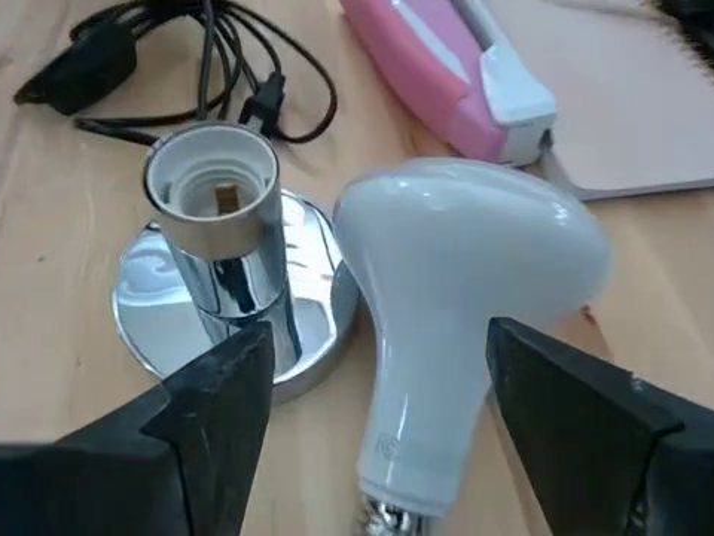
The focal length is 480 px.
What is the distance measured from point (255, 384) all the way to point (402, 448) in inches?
2.94

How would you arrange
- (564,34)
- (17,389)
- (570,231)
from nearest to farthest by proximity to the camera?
(570,231) < (17,389) < (564,34)

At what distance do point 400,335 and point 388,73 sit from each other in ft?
0.603

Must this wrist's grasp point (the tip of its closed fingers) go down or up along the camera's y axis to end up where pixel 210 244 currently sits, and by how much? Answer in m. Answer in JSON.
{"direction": "up", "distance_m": 0.026}

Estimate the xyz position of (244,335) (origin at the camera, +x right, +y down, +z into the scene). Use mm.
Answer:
(-22, 13, 96)

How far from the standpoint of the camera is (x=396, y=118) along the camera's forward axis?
0.276 meters

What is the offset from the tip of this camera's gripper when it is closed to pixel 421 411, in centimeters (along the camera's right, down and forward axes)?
(1.3, 2.5, 3.9)

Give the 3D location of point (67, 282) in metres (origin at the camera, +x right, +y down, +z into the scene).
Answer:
(-0.128, 0.006, 0.209)

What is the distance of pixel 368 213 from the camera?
0.487ft

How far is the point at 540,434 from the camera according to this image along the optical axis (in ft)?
0.290

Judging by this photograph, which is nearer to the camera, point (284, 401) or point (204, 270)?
point (204, 270)

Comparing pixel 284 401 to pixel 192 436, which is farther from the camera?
pixel 284 401

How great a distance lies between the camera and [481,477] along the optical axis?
6.91 inches

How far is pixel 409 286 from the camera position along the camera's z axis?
0.149 meters

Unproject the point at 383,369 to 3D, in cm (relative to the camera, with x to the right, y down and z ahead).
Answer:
(0.8, 3.2, 15.5)

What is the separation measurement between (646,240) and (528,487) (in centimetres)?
13.5

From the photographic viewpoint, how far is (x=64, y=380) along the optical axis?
185 millimetres

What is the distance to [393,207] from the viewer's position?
0.472 feet

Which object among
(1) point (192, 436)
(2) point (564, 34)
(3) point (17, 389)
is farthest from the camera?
(2) point (564, 34)

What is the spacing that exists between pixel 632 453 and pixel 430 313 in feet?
0.282

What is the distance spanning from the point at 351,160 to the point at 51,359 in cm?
16.7

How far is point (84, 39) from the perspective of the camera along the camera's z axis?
256mm

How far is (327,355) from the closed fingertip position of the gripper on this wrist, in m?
0.080

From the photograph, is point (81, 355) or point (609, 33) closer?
point (81, 355)

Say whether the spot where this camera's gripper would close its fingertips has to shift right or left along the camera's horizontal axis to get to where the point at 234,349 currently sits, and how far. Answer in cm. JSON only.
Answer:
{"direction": "left", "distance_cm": 2.9}

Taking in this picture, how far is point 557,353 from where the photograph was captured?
0.285ft

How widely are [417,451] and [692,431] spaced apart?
0.094 meters
